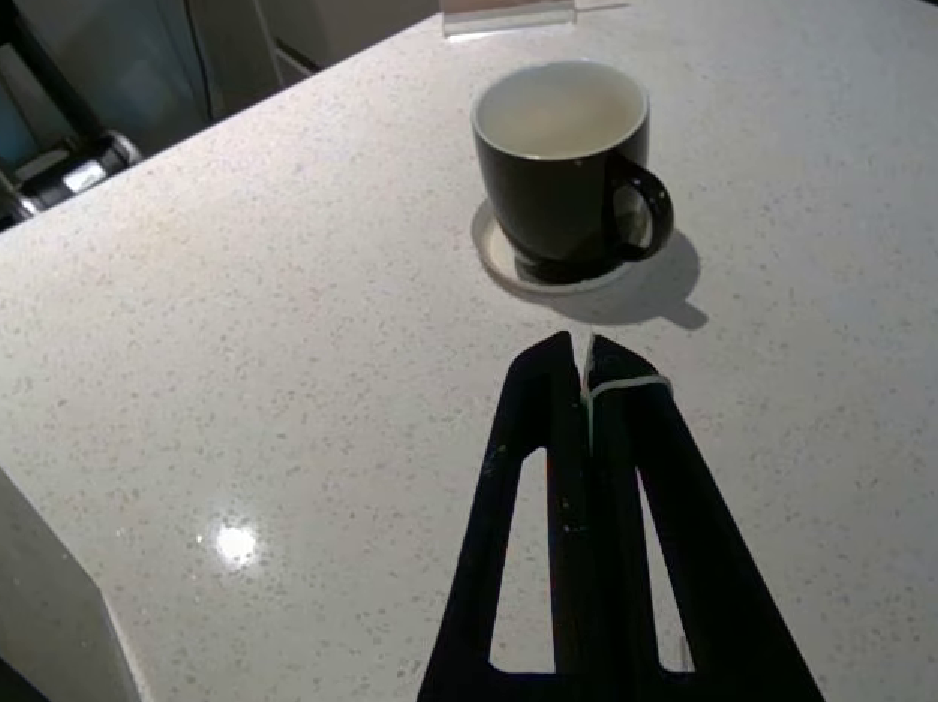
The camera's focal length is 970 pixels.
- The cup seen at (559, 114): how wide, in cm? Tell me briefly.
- The real width of the cup seen at (559, 114) is roughly 8.2 centimetres.
